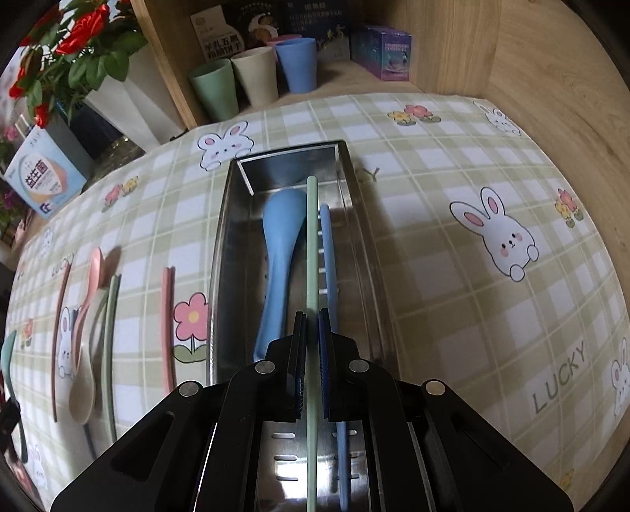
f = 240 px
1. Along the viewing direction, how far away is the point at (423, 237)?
0.177 metres
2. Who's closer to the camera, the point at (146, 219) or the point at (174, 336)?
the point at (174, 336)
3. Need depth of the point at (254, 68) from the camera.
0.290 metres
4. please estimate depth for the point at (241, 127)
0.285 metres
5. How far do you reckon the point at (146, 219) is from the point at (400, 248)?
0.263 metres
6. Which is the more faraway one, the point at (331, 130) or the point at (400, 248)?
the point at (331, 130)
